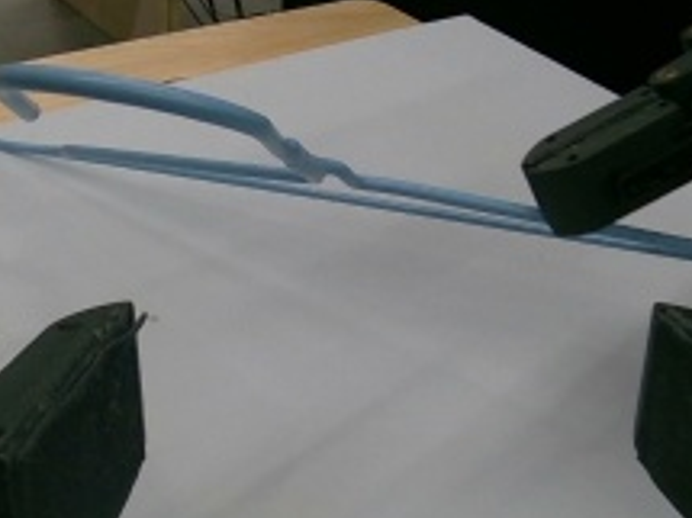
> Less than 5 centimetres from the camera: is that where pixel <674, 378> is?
No
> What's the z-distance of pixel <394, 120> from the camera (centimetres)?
Around 41.7 centimetres
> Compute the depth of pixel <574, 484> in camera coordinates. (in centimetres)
Around 24.1 centimetres
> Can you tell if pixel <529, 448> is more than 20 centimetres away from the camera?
Yes
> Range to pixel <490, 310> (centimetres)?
Around 30.4 centimetres
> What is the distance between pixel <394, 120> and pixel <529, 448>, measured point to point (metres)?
Around 0.227 metres
